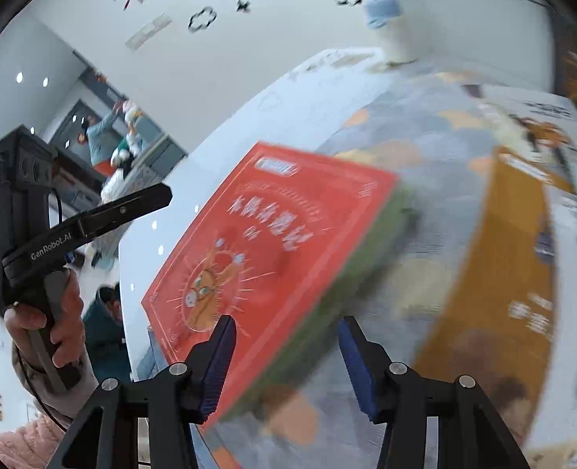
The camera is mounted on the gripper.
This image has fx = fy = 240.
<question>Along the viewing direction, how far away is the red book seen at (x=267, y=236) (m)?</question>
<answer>0.177m</answer>
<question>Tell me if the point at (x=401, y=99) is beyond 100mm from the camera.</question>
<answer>yes</answer>
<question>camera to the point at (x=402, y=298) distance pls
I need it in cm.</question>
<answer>14.5cm</answer>
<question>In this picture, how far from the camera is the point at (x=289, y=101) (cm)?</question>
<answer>41.0cm</answer>
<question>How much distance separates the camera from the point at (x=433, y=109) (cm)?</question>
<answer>21.9cm</answer>
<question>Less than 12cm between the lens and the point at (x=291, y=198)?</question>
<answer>no</answer>
